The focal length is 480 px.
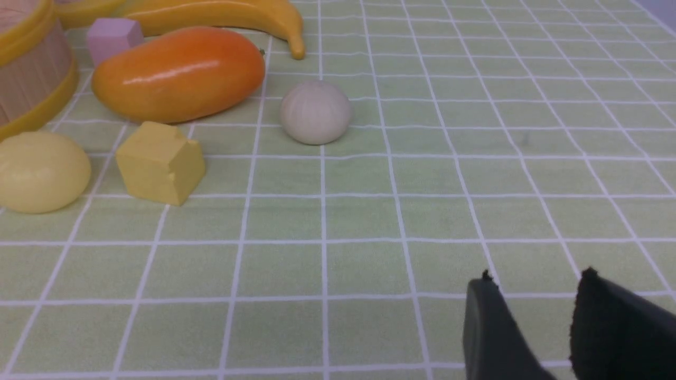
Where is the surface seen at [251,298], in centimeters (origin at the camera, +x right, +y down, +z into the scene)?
(-5.0, 5.2, 24.8)

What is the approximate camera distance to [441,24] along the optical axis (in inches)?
19.69

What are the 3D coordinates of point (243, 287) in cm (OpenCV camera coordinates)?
(-5.5, 4.7, 25.3)

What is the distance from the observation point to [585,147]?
35.6 centimetres

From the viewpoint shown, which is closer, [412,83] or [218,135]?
[218,135]

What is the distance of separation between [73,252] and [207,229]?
0.235 ft

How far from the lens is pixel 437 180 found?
320mm

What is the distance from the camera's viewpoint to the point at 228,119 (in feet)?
1.18

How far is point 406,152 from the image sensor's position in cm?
34.1

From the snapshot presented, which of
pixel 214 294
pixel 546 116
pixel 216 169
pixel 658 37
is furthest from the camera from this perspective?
pixel 658 37

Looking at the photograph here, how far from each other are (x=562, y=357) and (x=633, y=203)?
13.8 cm

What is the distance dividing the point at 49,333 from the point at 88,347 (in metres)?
0.02

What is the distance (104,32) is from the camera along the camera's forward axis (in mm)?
382

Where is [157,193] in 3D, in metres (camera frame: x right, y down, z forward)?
(-0.114, -0.003, 0.288)

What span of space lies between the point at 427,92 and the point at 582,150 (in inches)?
5.02

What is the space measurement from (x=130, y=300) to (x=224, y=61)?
7.00 inches

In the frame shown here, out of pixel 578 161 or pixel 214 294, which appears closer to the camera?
pixel 214 294

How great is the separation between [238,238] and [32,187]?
116mm

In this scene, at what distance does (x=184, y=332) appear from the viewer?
233 millimetres

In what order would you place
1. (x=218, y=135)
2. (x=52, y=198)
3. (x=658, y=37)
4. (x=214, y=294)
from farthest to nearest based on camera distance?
1. (x=658, y=37)
2. (x=218, y=135)
3. (x=52, y=198)
4. (x=214, y=294)

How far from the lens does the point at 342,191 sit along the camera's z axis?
30.9 cm

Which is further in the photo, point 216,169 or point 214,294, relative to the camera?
point 216,169

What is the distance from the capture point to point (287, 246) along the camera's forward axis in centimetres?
27.4
